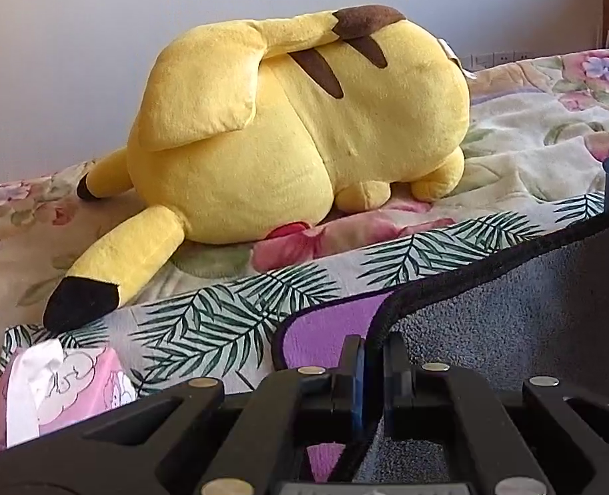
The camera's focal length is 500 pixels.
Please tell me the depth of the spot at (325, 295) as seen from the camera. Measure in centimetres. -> 39
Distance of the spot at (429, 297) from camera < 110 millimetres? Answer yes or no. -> No.
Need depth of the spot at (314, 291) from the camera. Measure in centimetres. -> 40
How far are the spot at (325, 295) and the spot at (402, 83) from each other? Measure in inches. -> 9
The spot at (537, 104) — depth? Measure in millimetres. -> 700
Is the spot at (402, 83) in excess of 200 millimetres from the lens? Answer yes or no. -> Yes.
